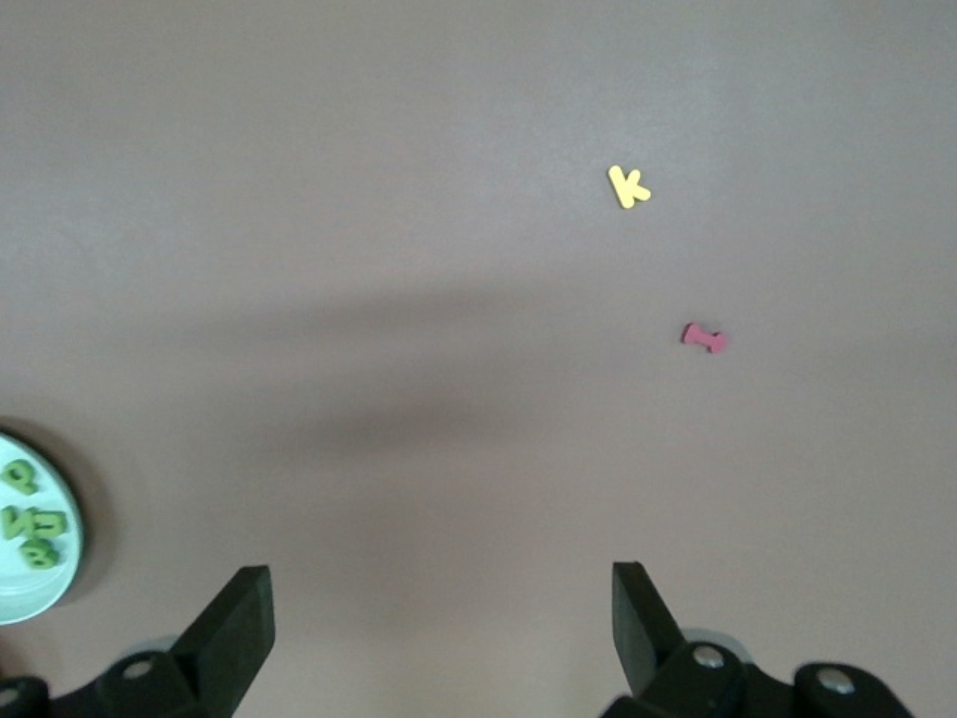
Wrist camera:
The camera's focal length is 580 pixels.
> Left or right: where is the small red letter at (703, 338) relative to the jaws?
right
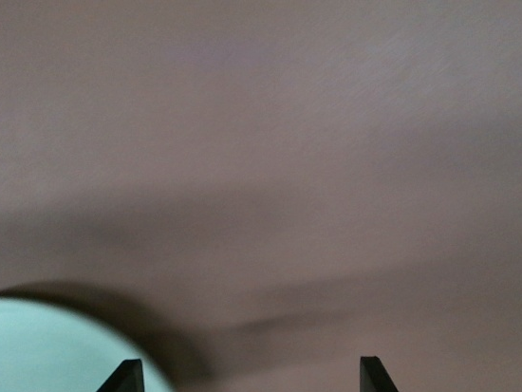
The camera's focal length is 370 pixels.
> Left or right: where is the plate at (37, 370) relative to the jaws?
left
